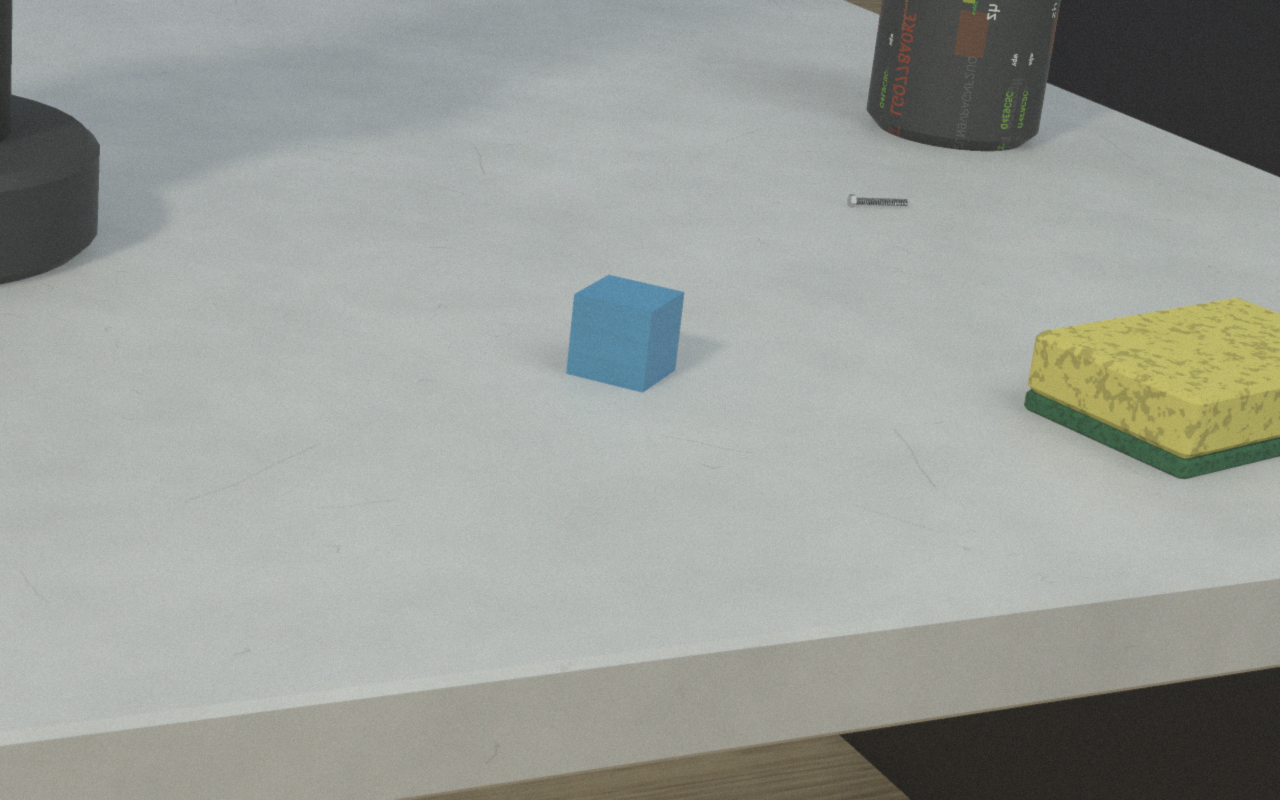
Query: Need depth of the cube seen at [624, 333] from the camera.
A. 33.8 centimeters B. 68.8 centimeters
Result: B. 68.8 centimeters
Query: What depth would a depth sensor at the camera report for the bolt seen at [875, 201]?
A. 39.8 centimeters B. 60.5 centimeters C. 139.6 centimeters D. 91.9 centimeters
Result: D. 91.9 centimeters
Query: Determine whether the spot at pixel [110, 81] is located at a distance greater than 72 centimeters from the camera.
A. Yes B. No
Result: A. Yes
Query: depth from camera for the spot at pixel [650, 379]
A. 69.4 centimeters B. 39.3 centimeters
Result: A. 69.4 centimeters
